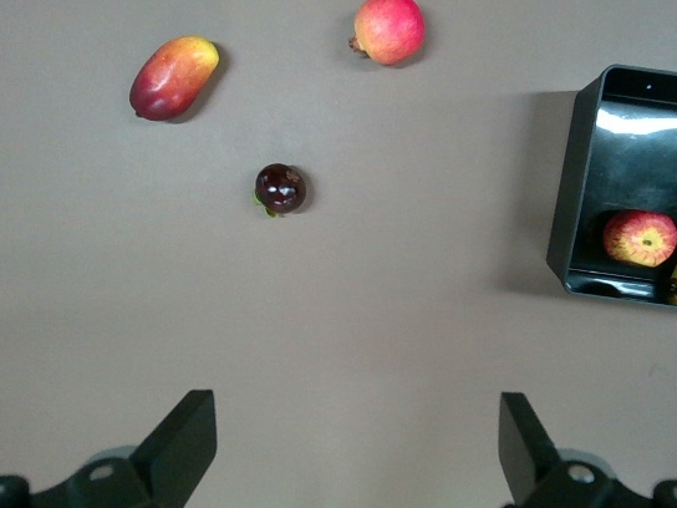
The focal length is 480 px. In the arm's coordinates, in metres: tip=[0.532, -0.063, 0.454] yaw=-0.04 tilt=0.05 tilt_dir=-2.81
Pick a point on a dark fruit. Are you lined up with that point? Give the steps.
Dark fruit: at (279, 192)
Spot straight below the gripper: (396, 244)
Error right in the image ≈ -0.135 m
Error up in the image ≈ 0.070 m
Image right, in the arm's axes = (cos(yaw), sin(yaw)) = (cos(-0.04), sin(-0.04)) = (0.999, -0.040)
Image up, in the arm's axes = (-sin(yaw), cos(yaw)) = (0.040, 0.999)
Move = error right × image right + error up × image up = -0.135 × (0.999, -0.040) + 0.070 × (0.040, 0.999) = (-0.132, 0.075) m
Target = tip + move = (0.532, -0.063) + (-0.132, 0.075) = (0.400, 0.012) m
Length of the move = √((-0.132)² + 0.075²) = 0.152 m
Lined up (within 0.02 m)? 0.152 ≥ 0.02, so no
